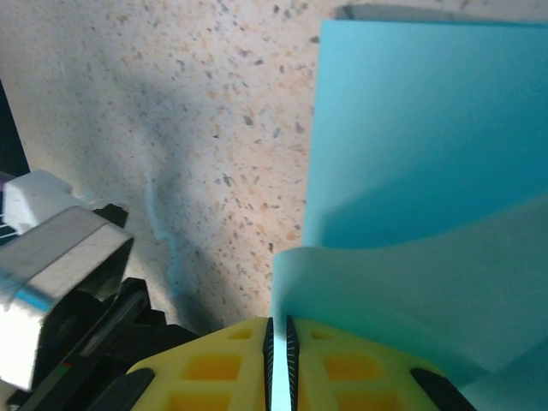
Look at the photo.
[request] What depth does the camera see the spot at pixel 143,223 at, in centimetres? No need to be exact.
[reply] ~20 centimetres
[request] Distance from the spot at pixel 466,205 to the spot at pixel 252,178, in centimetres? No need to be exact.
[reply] ~7 centimetres
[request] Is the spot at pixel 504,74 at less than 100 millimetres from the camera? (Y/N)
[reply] Y
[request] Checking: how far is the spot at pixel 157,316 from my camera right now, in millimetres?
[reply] ~188 millimetres
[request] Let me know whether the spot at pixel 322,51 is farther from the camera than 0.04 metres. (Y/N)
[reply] Y
